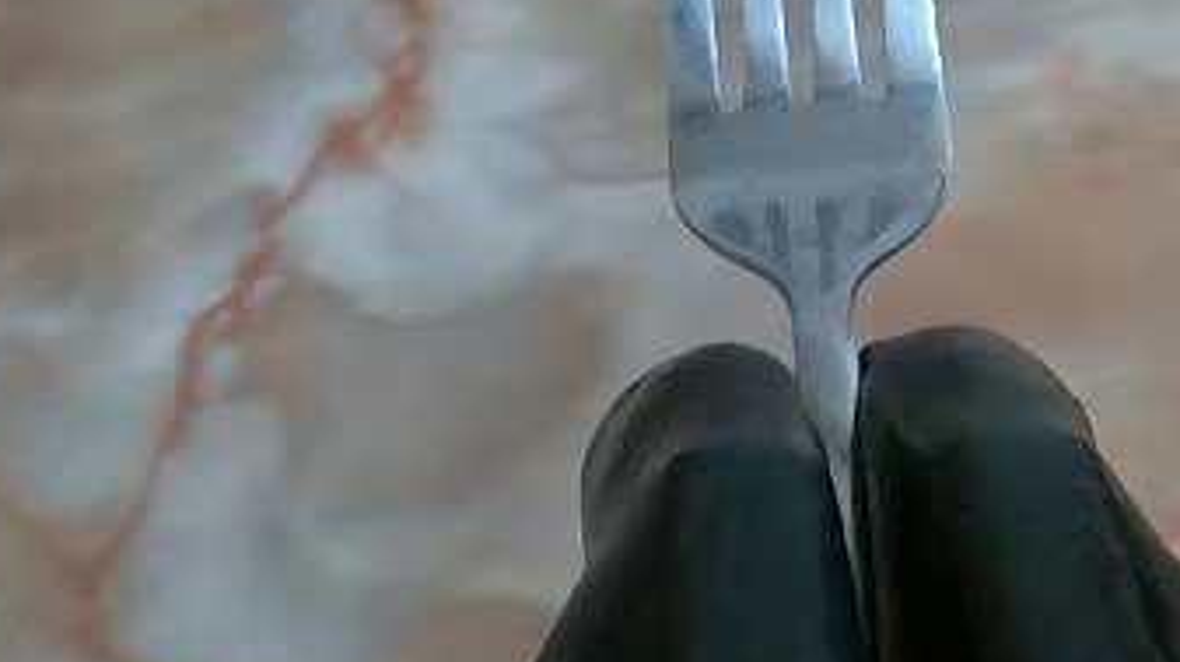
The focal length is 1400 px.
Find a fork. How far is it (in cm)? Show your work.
Pixel: (814, 187)
Endpoints: (669, 131), (946, 128)
Span in pixels = √((946 - 669)² + (131 - 128)²) = 277 px
Actual span ≈ 2.4 cm
Distance from the camera = focal length × actual span / span in pixels = 1400 × 2.4 / 277 = 12.1 cm
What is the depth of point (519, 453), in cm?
21.2
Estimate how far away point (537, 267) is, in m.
0.246
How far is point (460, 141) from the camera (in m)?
0.280
